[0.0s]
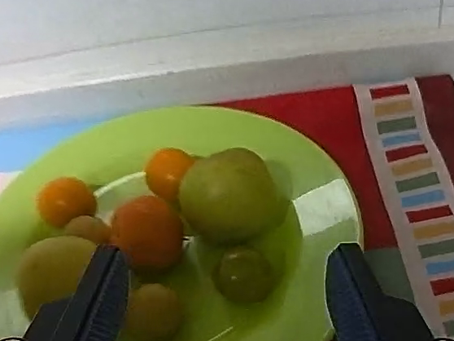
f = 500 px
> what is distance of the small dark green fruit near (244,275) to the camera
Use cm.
22.7 centimetres
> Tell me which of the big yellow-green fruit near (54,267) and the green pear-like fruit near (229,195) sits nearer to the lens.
The big yellow-green fruit
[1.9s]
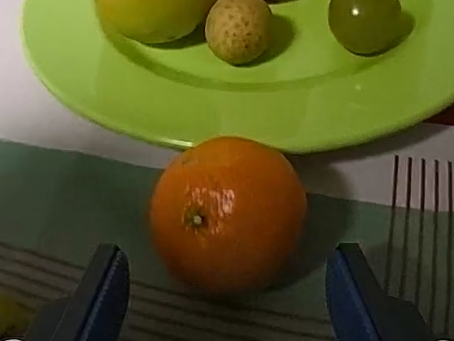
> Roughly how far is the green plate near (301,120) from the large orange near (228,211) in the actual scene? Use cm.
5.3 centimetres
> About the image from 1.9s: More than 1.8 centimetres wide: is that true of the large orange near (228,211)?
Yes
